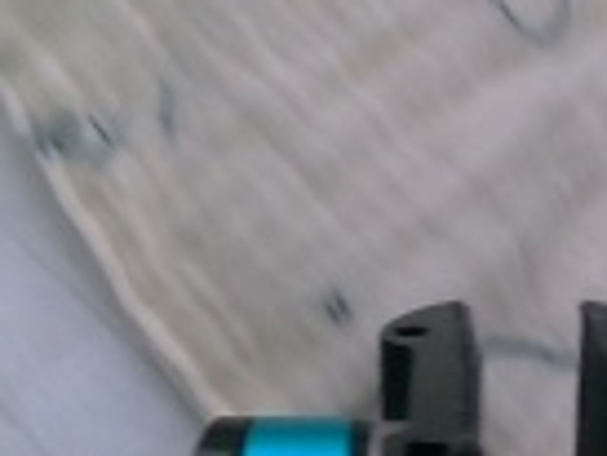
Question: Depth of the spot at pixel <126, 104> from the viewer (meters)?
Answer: 0.177 meters

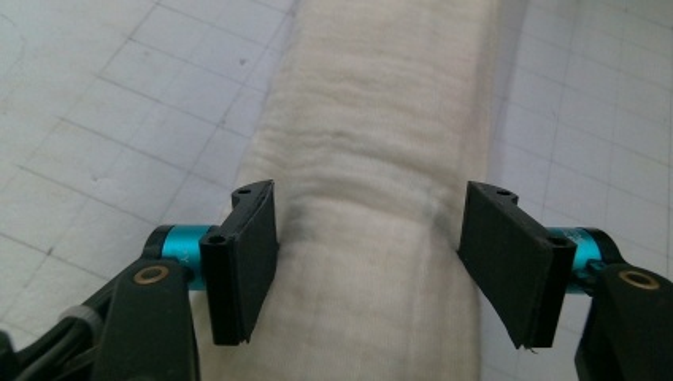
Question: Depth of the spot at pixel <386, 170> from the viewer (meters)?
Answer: 0.122 meters

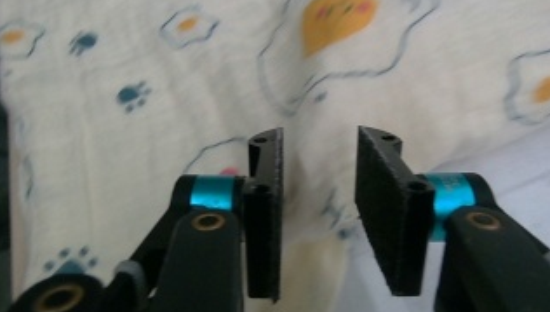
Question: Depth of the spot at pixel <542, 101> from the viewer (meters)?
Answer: 0.148 meters

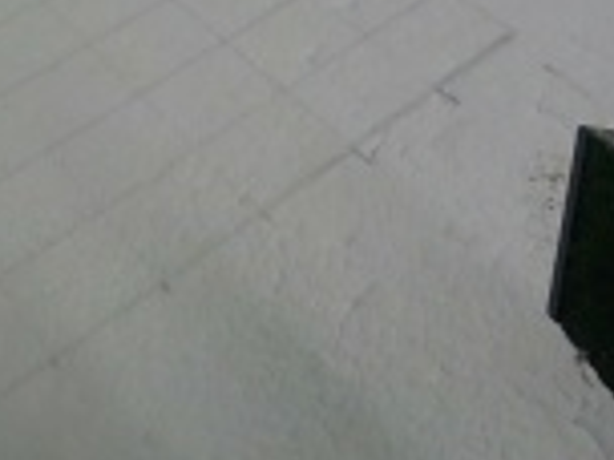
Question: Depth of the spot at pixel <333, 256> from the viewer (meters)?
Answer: 0.163 meters

